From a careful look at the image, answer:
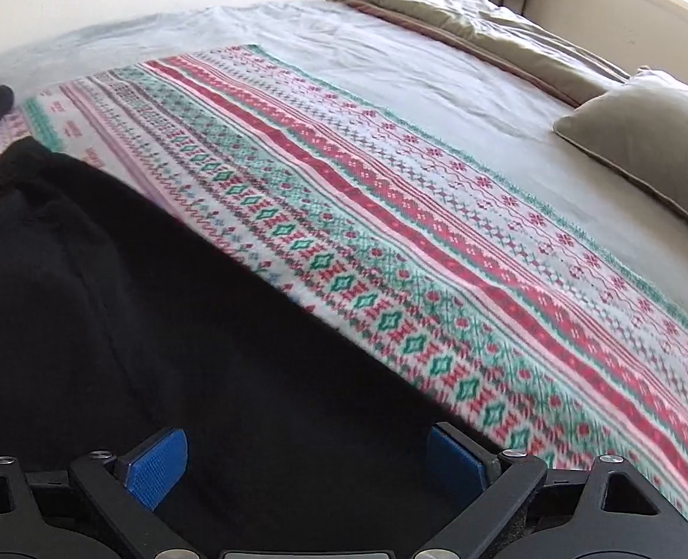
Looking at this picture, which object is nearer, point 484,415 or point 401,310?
point 484,415

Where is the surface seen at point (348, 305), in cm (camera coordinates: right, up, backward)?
(0.2, -1.2, -20.9)

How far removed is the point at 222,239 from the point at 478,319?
0.457 ft

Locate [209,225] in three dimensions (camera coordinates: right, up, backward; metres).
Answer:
(-0.074, 0.031, -0.237)

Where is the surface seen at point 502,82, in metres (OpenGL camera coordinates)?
(0.243, 0.302, -0.597)

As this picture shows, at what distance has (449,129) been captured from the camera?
0.398 metres

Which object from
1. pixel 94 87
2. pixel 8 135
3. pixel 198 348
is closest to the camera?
pixel 198 348

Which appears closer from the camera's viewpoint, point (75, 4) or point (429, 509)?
point (429, 509)

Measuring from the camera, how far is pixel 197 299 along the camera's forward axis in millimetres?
191

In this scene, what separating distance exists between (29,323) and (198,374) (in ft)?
0.268

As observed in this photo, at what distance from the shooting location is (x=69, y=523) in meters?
0.065

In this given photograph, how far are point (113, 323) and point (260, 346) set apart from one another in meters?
0.065

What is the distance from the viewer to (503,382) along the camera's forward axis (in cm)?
19.0

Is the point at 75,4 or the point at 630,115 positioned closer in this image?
the point at 630,115

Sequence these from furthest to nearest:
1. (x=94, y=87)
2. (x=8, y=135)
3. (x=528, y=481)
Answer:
(x=94, y=87), (x=8, y=135), (x=528, y=481)

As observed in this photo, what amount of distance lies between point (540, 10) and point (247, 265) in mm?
2020

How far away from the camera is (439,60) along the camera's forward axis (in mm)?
607

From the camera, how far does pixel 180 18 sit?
589mm

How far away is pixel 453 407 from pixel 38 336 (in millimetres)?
179

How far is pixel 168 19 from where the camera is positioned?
0.578 metres

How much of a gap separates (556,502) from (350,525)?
7.5 cm

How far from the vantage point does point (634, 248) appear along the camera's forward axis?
1.030 ft

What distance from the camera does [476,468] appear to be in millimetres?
95
